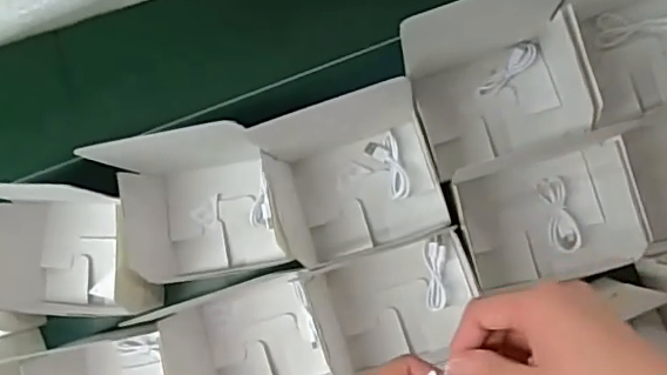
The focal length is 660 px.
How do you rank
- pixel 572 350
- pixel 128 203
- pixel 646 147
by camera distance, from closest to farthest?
pixel 572 350 → pixel 646 147 → pixel 128 203

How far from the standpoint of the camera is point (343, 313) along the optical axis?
69.2 cm

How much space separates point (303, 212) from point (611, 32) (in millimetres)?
362

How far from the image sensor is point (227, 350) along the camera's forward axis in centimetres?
71.2

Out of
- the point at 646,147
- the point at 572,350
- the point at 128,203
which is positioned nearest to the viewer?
the point at 572,350

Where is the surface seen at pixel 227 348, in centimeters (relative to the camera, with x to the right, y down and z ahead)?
(-11.5, 17.5, 71.2)

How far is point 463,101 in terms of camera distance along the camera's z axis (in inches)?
26.84

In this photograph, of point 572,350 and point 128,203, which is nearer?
point 572,350

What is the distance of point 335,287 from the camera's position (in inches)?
27.40

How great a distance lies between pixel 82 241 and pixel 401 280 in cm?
35.1

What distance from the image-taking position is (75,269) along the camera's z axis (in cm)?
72.2

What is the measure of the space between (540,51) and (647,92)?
4.34 inches

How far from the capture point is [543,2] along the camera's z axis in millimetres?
681

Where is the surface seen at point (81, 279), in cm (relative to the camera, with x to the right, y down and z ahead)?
(-27.8, 10.1, 72.2)

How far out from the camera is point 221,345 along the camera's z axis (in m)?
0.71

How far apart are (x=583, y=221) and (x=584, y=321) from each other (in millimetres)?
331

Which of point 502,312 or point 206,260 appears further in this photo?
point 206,260

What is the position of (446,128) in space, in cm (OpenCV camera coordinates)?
(11.8, -6.1, 68.6)

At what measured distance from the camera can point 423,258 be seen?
683mm

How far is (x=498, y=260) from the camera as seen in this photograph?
676 mm

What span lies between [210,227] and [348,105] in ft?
0.65

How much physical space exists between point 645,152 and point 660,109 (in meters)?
0.04
